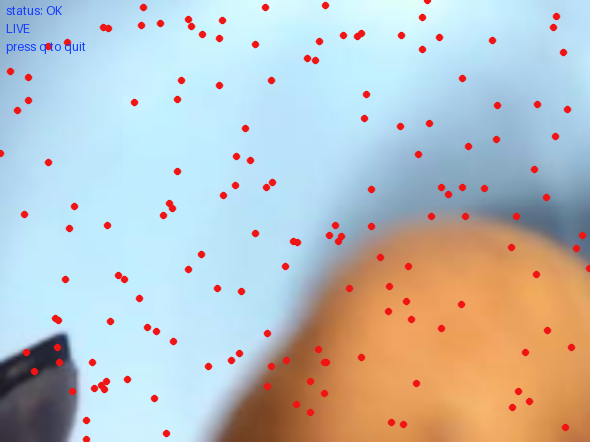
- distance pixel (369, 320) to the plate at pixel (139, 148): 0.09m.
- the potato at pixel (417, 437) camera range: 0.12m.
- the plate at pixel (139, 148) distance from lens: 0.19m.
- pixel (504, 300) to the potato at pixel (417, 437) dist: 0.02m.
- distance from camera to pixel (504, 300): 0.12m.
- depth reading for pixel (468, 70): 0.17m.
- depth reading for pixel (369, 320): 0.12m.
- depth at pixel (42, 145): 0.20m.
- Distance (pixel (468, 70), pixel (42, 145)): 0.09m.
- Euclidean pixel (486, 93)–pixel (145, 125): 0.07m.
